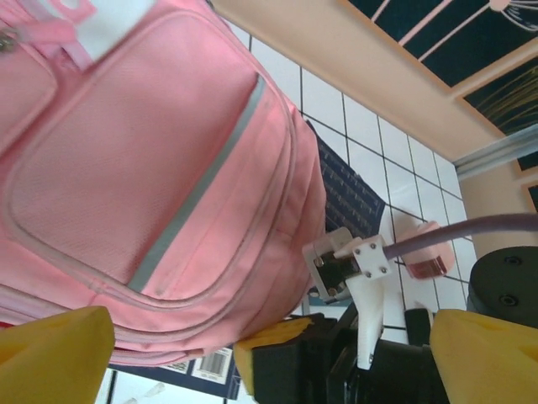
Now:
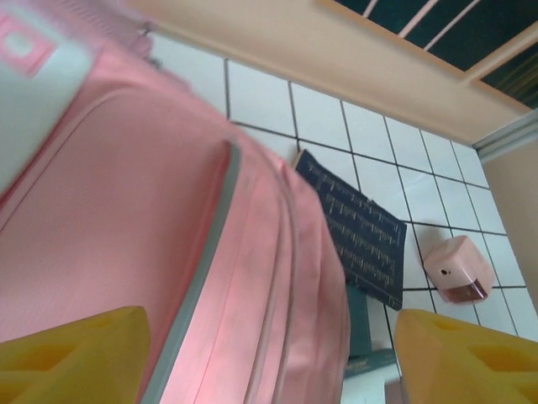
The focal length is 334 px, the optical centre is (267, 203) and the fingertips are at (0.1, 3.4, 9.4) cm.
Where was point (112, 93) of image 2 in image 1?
[180, 12]
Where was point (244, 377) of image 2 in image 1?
[239, 235]
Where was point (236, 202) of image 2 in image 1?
[256, 115]
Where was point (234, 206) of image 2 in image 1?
[254, 117]
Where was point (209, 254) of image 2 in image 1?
[231, 146]
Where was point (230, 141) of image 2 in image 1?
[259, 73]
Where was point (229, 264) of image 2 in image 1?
[243, 158]
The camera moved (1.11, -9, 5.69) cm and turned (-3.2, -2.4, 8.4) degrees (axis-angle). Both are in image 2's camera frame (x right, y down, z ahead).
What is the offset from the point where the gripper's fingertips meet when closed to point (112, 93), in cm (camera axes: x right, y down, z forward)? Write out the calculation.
Same point in image 1: (180, 12)
Lens distortion: small
Corrected for the turn = (180, 12) rotated by (3.2, 2.4, -8.4) degrees = (163, 3)
Parallax in y = 3 − 93 = -90 px
Pixels from centre = 3 − 203 = -200 px
Depth = (focal length × move down − pixels from centre × move ahead) / parallax = (334 × (-9) − (-200) × 5.69) / (-90) = (-3006 − (-1138)) / (-90) = -1868 / (-90) = 20.8 cm
Right of the camera ≈ -9.8 cm
Down from the camera ≈ -6.9 cm
Offset = (right, down, depth) − fingertips = (-9.8, -6.9, 20.8) − (0.1, 3.4, 9.4) = (-9.9, -10.3, 11.4) cm
Is that point where the fingertips would close? no
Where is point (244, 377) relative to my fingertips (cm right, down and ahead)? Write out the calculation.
Same point in image 1: (239, 235)
Lens distortion: small
Corrected for the turn = (239, 235) rotated by (3.2, 2.4, -8.4) degrees = (257, 219)
Parallax in y = 219 − 377 = -158 px
Pixels from centre = 219 − 203 = 16 px
Depth = (focal length × move down − pixels from centre × move ahead) / parallax = (334 × (-9) − 16 × 5.69) / (-158) = (-3006 − 91.04) / (-158) = -3097.04 / (-158) = 19.6 cm
Right of the camera = (x − centre x) × depth / focal length = (244 − 267) × 19.6 / 334 = -1.3 cm
Down from the camera = (y − centre y) × depth / focal length = (377 − 203) × 19.6 / 334 = 10.2 cm
Offset = (right, down, depth) − fingertips = (-1.3, 10.2, 19.6) − (0.1, 3.4, 9.4) = (-1.4, 6.8, 10.2) cm
Is that point where the fingertips would close? no
